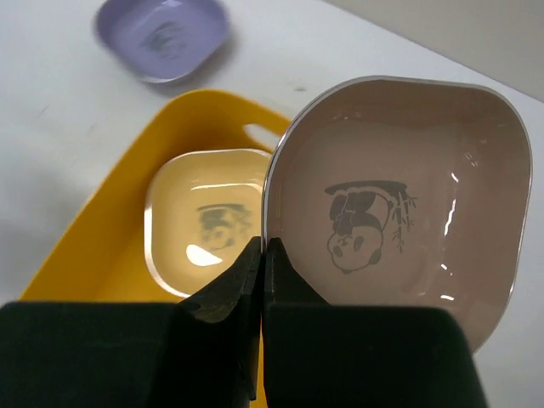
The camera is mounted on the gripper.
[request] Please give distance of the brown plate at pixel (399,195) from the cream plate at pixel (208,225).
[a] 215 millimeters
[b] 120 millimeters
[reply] a
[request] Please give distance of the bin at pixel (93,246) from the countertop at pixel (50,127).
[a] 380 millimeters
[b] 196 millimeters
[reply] b
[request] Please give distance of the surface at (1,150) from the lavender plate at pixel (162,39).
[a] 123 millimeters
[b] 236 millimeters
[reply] b
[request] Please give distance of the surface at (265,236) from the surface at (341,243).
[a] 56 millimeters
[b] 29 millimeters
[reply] a
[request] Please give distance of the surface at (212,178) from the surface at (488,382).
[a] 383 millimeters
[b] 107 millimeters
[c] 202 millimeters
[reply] a
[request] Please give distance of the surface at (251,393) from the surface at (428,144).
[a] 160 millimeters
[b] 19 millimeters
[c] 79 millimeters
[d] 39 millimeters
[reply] a
